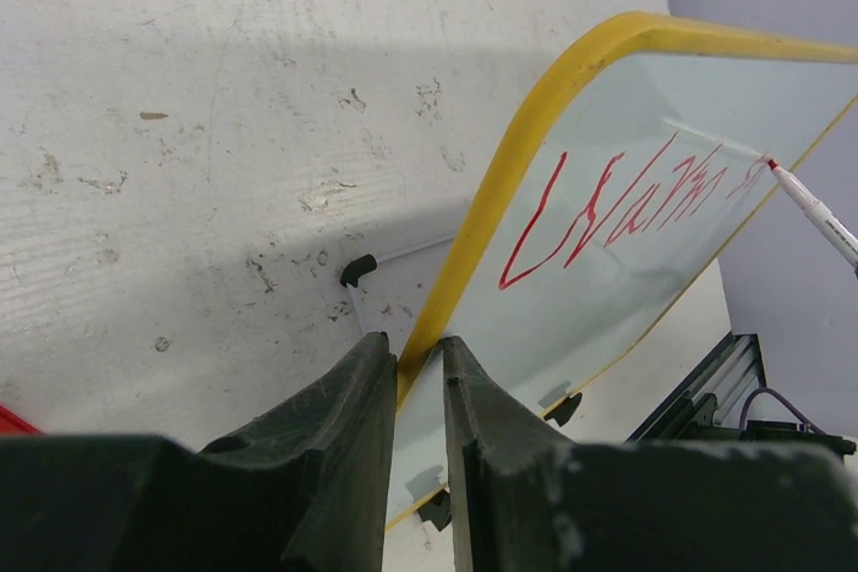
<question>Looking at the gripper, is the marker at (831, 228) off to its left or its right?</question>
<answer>right</answer>
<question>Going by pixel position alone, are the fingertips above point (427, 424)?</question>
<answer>yes</answer>
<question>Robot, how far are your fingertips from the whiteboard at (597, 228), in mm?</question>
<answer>around 72 millimeters</answer>
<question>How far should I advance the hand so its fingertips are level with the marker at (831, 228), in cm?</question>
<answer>around 12.6 centimeters</answer>
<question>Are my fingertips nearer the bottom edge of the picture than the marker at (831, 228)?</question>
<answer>yes</answer>
